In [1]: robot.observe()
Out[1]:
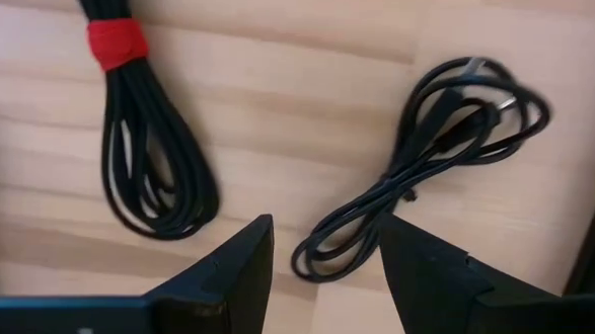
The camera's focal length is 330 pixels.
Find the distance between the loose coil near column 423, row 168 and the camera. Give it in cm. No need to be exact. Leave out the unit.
14
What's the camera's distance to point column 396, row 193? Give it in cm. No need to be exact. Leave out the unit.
15
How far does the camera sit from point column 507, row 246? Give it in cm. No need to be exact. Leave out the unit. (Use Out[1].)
15
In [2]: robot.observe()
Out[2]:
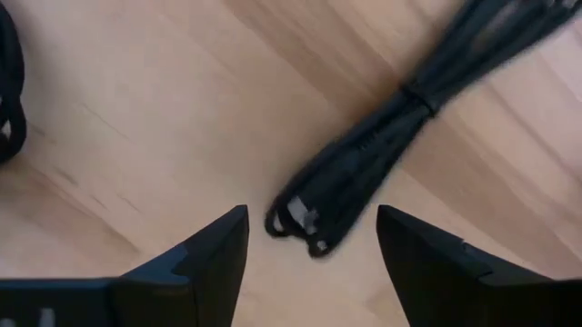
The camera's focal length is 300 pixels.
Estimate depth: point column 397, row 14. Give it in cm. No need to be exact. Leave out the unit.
12
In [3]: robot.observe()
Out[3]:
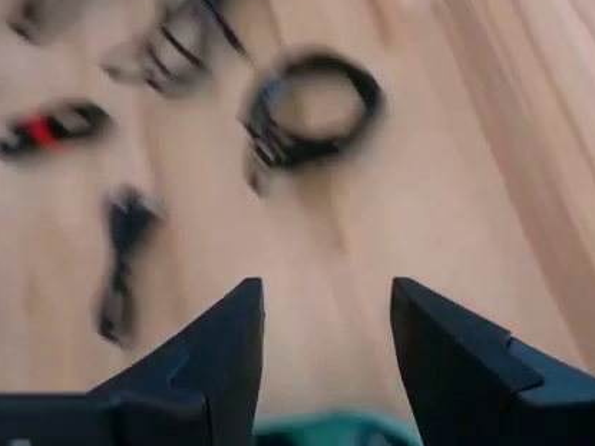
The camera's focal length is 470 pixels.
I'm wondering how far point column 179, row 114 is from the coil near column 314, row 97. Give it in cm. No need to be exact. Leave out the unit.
12
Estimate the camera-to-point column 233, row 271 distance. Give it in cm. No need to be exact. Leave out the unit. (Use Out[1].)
7
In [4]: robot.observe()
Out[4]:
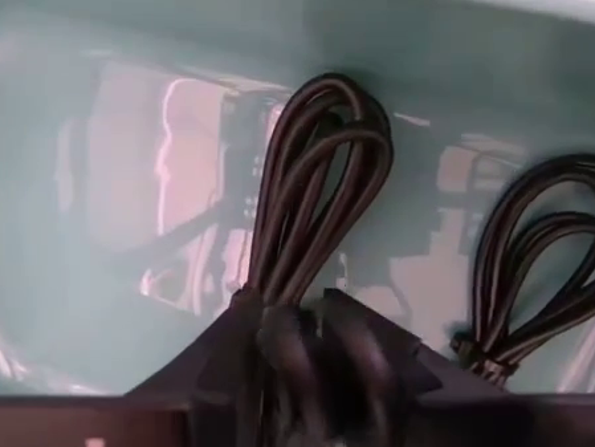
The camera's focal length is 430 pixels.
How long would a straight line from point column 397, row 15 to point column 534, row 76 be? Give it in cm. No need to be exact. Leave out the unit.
4
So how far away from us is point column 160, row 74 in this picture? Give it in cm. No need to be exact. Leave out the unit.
14
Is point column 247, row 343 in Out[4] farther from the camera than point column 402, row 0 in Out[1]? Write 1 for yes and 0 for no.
0
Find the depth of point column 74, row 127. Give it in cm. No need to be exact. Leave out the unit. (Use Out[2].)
12
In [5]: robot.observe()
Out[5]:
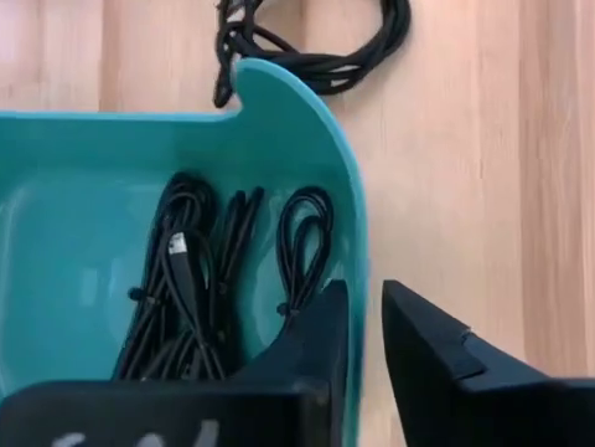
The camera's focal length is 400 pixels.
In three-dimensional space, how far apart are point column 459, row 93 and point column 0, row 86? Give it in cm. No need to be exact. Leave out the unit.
31
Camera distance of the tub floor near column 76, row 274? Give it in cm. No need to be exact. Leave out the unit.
25
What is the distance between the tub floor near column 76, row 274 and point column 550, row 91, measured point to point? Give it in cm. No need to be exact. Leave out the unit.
29
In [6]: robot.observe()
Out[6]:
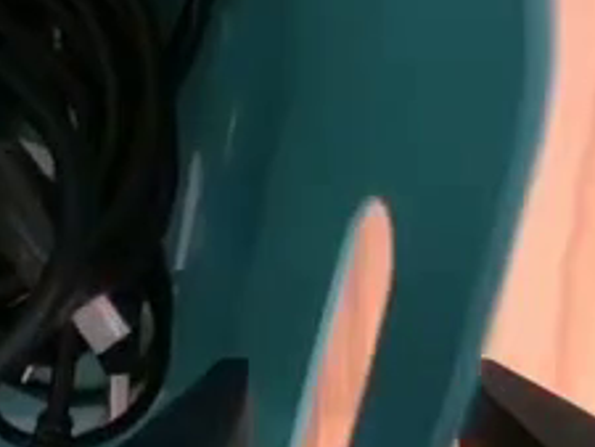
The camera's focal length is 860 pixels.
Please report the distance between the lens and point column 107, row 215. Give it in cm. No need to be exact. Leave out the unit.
16
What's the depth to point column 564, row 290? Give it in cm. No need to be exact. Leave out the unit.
22
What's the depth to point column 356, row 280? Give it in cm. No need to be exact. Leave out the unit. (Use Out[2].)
15
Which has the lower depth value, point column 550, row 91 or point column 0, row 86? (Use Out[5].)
point column 550, row 91
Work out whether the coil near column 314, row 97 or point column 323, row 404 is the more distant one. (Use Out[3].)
coil near column 314, row 97
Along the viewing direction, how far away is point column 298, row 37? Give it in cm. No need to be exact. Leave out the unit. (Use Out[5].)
23
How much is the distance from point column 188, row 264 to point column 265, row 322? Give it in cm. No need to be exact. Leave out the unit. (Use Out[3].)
8
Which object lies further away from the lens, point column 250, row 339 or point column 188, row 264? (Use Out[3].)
point column 188, row 264
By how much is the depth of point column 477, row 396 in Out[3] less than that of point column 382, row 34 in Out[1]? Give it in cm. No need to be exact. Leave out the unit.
7
